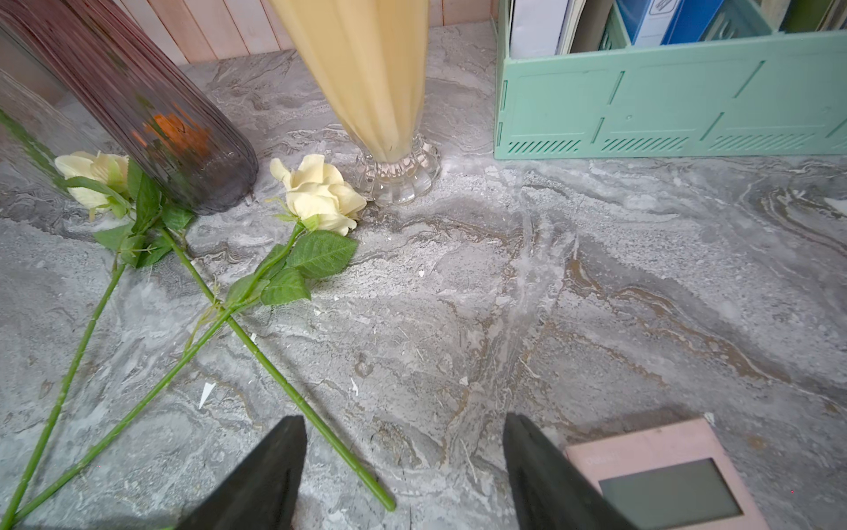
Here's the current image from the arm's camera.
Comparing the mint-green file holder @ <754, 94> with the cream bloom @ <319, 194>, the object closer to the gripper's fingertips is the cream bloom.
Seen from the camera, the offset of the green stem @ <86, 337> from the pink calculator @ <666, 475> is 17.1 in left, 1.6 in up and 4.6 in forward.
